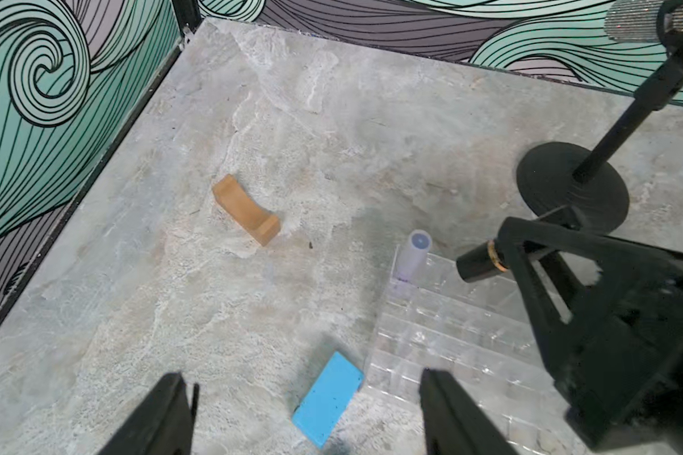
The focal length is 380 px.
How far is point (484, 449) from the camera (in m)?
0.067
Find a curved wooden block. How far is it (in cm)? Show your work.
Location: (254, 218)
Endpoints: (218, 182), (274, 235)
Size in the image = √((274 - 218)² + (235 - 182)²) = 77 px
Physical size ≈ 8.1 cm
Distance = focal length × physical size / size in the image = 380 × 8.1 / 77 = 40.0 cm
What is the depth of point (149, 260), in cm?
37.6
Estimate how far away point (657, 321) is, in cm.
13.3
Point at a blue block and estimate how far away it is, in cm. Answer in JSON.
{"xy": [322, 407], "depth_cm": 28.2}
